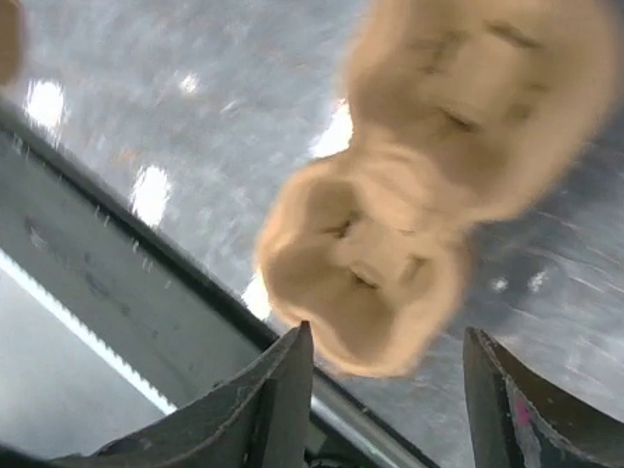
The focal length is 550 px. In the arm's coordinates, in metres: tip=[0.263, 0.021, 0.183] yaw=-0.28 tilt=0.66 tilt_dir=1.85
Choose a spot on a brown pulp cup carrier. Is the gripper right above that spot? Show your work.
Brown pulp cup carrier: at (485, 73)
Where the gripper would land: (510, 213)
Error right in the image ≈ -0.008 m
Error up in the image ≈ 0.072 m
Image right, in the arm's axes = (cos(yaw), sin(yaw)) = (cos(-0.28), sin(-0.28)) = (0.961, -0.276)
Image up, in the arm's axes = (-sin(yaw), cos(yaw)) = (0.276, 0.961)
Move = error right · image right + error up · image up = -0.008 · (0.961, -0.276) + 0.072 · (0.276, 0.961) = (0.012, 0.071) m
Target = tip + move = (0.263, 0.021) + (0.012, 0.071) = (0.275, 0.092) m
Length of the move = √(0.012² + 0.071²) = 0.072 m
Lined up (within 0.02 m)? 0.072 ≥ 0.02, so no
